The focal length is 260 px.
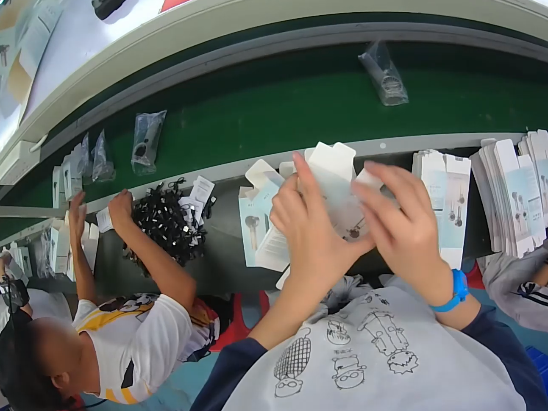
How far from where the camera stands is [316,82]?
0.65m

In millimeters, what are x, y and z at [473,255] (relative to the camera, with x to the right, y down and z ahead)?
(564, 137, 573)

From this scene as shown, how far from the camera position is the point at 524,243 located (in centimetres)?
38.2

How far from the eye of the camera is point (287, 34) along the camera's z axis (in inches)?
24.94

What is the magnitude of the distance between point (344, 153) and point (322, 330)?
20.4cm

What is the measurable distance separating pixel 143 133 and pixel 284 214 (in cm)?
63.3

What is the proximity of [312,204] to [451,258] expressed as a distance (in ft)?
1.30

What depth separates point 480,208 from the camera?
1.737 ft

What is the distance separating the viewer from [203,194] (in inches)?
27.09

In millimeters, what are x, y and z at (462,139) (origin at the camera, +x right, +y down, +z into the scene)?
(493, -189, 547)

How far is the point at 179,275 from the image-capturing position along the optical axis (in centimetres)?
54.3

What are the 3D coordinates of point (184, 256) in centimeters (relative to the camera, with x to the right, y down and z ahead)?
(-25.6, 13.8, 69.6)

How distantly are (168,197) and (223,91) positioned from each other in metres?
0.34

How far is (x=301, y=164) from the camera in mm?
274

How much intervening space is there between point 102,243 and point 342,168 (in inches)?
35.94

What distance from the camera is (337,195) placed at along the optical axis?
299mm

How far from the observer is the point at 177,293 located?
1.742 ft
